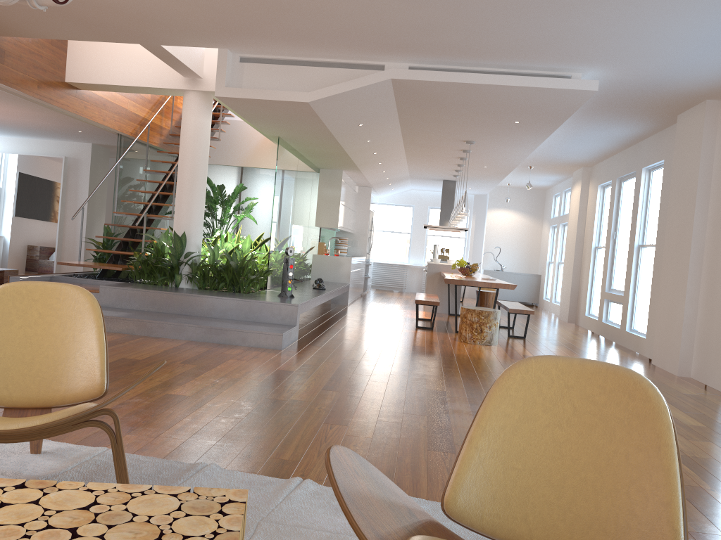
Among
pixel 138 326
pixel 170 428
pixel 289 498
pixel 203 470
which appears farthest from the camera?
pixel 138 326

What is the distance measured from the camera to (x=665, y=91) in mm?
5871

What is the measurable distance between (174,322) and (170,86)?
111 inches

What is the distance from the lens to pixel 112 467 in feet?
8.40

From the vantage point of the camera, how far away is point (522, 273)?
14412 mm

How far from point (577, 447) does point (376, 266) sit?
45.7 ft

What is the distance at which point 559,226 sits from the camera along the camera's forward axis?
42.0ft

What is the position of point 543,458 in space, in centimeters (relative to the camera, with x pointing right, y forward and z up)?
(47, 160, -48)

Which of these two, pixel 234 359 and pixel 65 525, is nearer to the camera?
pixel 65 525

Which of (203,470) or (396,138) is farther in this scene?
(396,138)

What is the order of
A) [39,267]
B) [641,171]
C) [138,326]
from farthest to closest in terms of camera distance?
[39,267] > [641,171] > [138,326]

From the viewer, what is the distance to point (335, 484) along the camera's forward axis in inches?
50.6

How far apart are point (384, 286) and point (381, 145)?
7.27m

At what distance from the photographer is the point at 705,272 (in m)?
6.02

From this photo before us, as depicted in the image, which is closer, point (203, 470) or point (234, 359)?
point (203, 470)

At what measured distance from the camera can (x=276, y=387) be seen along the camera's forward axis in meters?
4.22

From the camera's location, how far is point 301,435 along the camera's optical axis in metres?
3.21

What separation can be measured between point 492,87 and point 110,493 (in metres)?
5.20

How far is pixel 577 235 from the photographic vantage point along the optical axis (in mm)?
10777

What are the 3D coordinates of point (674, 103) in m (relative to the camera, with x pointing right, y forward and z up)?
(3.16, 6.28, 1.67)

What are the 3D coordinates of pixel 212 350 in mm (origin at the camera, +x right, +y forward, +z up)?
(-1266, 5360, -692)

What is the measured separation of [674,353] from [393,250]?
9.79 m

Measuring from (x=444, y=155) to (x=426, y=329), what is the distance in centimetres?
296
